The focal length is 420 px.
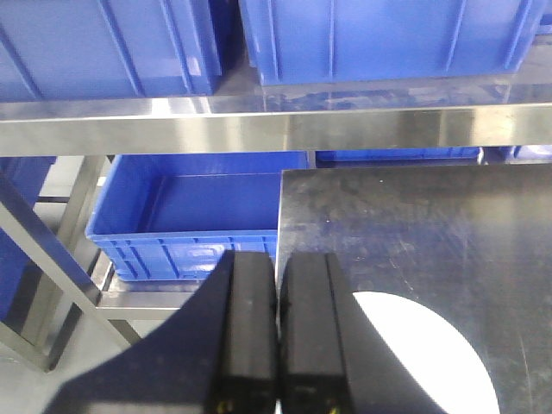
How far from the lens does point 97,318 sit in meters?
0.96

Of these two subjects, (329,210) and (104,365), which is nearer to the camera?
(104,365)

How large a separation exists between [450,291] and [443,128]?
17.3 centimetres

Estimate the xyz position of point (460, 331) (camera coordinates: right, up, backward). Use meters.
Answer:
(0.178, -0.131, -0.398)

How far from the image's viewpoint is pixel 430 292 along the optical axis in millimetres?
424

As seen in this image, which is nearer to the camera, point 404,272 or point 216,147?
point 404,272

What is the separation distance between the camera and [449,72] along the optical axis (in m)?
0.49

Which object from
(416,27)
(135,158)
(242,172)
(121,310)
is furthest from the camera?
(242,172)

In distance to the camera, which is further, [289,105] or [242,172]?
[242,172]

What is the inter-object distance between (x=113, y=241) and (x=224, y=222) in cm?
27.5

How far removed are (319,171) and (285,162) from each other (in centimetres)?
54.5

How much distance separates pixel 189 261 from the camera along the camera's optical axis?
35.00 inches

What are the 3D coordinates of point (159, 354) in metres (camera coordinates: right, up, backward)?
(-0.018, -0.027, -0.071)

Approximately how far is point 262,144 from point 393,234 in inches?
7.09

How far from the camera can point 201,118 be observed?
0.49 meters

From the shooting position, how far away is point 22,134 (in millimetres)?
523

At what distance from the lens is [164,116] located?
0.49 m

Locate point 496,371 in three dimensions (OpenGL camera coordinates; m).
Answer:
(0.198, -0.157, -0.372)

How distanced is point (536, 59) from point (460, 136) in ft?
0.48

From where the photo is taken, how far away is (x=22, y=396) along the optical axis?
1237 millimetres

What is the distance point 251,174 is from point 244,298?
1.03 m

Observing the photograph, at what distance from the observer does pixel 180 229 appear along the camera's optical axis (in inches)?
40.40

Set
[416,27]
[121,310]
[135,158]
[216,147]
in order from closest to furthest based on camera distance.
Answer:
1. [416,27]
2. [216,147]
3. [121,310]
4. [135,158]
